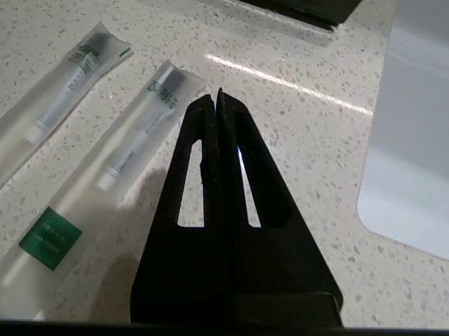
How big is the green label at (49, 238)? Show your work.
Physical size ≈ 2.6 cm
Edges: (33, 226), (67, 251)
Size in the image = √((67 − 33)² + (251 − 226)²) = 42 px
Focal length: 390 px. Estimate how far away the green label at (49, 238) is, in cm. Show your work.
Distance = focal length × physical size ÷ size in the image = 390 × 2.6 ÷ 42 = 24.1 cm
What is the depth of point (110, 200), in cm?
24.2
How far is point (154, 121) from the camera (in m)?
0.260
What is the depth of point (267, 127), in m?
0.274
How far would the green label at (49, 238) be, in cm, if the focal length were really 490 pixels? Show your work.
Distance = focal length × physical size ÷ size in the image = 490 × 2.6 ÷ 42 = 30.3 cm
